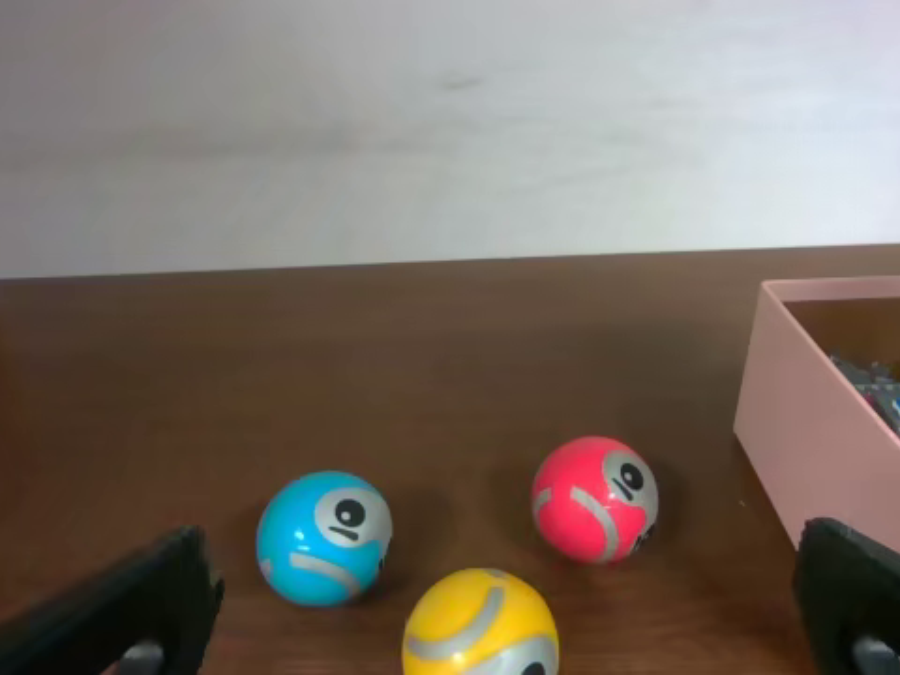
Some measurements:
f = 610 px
After the blue ball located at (325, 533) and the red ball located at (595, 495) trade places, the red ball located at (595, 495) ends up on which side of where it started in the image, right or left?
left

A curtain drawn across the picture starting from the left side would cover which first, the blue ball located at (325, 533) or the yellow ball located at (479, 627)?
the blue ball

Which vertical rule-of-thirds line is the red ball located at (595, 495) nearer to: left or right?
right

